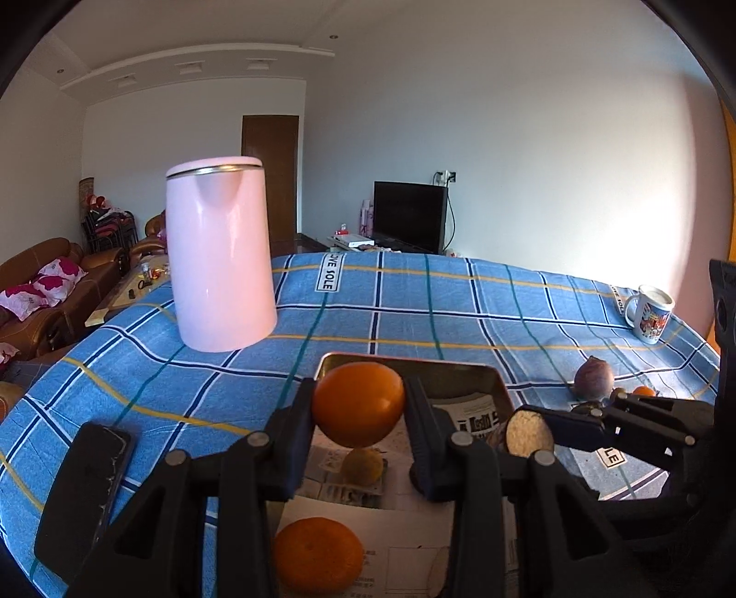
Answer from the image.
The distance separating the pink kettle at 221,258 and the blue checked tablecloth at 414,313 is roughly 264mm.
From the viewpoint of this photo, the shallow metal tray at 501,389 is 196mm away.
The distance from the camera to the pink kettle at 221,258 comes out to 264mm.
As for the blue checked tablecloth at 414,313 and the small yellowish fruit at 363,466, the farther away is the blue checked tablecloth.
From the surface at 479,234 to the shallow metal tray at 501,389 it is 1576mm.
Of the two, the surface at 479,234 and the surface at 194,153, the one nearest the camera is the surface at 479,234.
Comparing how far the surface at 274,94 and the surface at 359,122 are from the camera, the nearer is the surface at 359,122.
